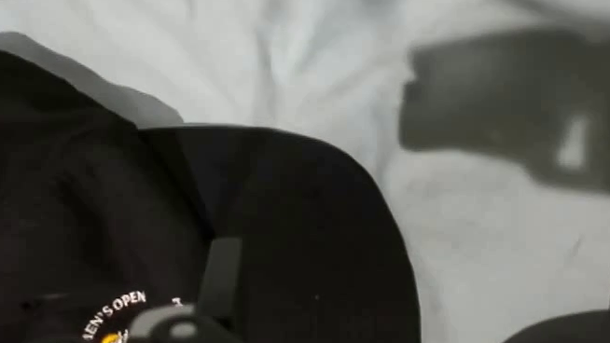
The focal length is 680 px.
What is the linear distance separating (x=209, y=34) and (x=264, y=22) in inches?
1.07

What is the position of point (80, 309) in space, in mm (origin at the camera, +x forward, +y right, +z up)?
(284, -94, -58)

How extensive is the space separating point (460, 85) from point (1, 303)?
0.665 ft

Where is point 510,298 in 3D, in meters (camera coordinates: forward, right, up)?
(0.243, 0.074, -0.046)

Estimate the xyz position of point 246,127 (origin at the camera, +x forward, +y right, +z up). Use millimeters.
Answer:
(280, -24, 18)

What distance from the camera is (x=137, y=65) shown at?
0.303 metres

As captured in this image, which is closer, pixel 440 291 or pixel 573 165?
pixel 573 165

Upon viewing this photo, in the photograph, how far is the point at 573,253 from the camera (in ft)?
0.749

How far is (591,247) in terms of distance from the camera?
0.225 meters

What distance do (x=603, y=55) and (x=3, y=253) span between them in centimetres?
23.8

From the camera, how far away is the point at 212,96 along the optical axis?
287 mm

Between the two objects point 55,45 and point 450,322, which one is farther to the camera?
point 55,45

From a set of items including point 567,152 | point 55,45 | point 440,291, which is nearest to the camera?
point 567,152

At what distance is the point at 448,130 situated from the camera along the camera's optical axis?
0.239 m

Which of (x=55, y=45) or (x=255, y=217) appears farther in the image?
(x=55, y=45)

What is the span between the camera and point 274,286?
281mm

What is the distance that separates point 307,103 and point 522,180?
0.280 ft

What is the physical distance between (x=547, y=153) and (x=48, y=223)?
0.646ft

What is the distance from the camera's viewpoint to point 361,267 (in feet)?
0.881

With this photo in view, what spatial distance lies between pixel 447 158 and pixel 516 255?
0.136 feet

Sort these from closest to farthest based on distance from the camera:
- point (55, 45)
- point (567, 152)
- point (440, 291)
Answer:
point (567, 152) < point (440, 291) < point (55, 45)

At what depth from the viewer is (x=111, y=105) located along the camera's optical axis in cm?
31.9

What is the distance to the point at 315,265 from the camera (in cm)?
27.4
